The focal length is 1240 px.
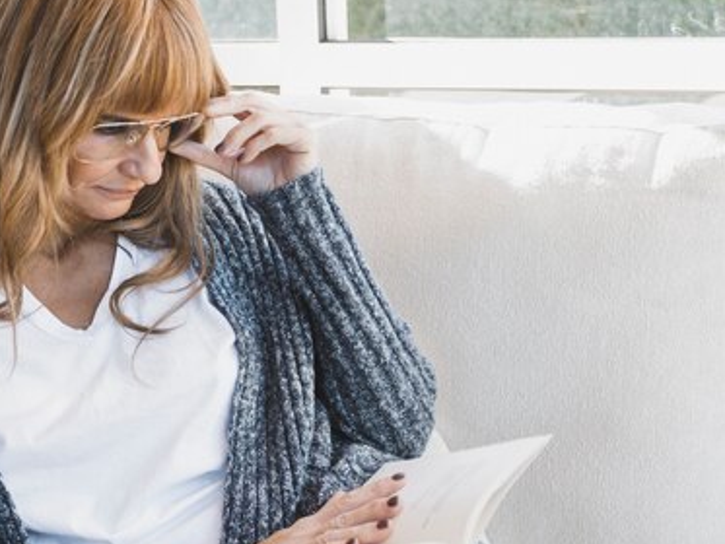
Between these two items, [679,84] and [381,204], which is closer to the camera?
[381,204]

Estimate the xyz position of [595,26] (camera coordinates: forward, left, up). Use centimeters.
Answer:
(202, -38, 40)

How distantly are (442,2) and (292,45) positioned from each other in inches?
10.9

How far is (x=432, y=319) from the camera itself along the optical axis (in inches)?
57.0

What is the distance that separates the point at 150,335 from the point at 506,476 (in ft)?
1.36

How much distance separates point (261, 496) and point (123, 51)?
18.0 inches

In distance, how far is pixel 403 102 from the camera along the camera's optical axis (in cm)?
162

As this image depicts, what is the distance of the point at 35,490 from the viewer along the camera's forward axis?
4.03 ft

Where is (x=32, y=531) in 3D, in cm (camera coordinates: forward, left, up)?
(125, 32, -26)

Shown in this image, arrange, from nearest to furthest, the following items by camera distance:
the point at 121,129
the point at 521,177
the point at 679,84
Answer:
the point at 121,129 < the point at 521,177 < the point at 679,84

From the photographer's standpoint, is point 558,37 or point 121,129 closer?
point 121,129

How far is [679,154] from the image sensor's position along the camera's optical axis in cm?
140

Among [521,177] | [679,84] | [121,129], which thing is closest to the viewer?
[121,129]

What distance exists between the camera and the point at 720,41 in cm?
190

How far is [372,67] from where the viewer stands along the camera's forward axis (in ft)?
7.04

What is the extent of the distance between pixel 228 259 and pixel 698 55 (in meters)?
0.92

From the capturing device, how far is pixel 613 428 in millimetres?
1382

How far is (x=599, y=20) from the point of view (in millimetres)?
2015

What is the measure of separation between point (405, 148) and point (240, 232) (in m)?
0.25

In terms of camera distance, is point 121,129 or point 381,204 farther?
point 381,204

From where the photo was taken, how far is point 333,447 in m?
1.37

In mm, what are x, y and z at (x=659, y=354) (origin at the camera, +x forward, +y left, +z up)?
(1367, -331, -92)

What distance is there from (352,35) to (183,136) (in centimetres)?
96
